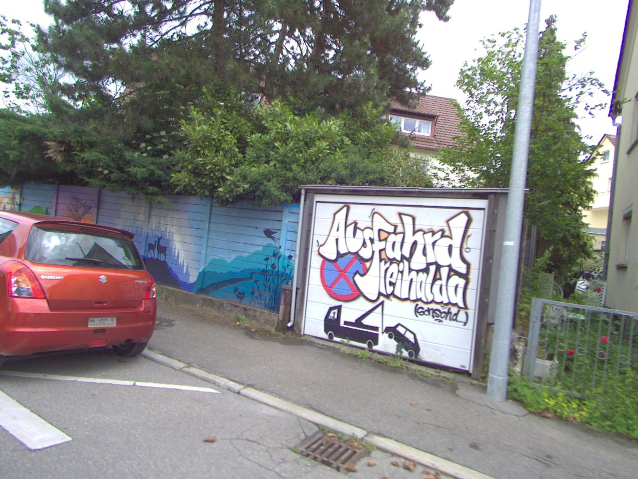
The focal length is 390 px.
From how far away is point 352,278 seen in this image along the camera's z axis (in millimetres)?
6092

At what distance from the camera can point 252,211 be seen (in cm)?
707

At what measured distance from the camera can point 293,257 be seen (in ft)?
21.5

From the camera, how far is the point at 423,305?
5.55m

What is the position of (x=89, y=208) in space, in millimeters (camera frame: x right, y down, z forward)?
(-5448, -694, 9486)

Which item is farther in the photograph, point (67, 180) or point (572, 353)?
point (67, 180)

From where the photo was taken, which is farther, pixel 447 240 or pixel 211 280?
pixel 211 280

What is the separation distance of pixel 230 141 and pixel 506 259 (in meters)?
4.50

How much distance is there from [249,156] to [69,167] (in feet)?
12.1

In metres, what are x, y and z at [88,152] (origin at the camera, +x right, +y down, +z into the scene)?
(-4.20, -1.52, 7.30)

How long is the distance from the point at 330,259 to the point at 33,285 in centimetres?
387

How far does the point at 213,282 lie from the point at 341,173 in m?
3.08

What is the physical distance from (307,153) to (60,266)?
4.27 meters

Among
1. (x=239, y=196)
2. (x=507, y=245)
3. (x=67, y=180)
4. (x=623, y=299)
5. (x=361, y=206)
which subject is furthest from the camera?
(x=67, y=180)

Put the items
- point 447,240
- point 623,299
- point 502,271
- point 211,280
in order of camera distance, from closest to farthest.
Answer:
point 502,271 < point 447,240 < point 211,280 < point 623,299

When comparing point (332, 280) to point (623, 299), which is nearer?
point (332, 280)

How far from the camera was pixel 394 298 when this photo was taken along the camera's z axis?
573 centimetres

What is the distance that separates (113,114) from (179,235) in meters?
2.42

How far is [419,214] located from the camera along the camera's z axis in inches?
223

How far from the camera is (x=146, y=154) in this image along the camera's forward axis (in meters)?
7.88

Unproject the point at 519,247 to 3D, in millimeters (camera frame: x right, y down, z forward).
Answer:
(2373, 96, 4607)

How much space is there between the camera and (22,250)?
3.65m

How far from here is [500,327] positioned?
458cm
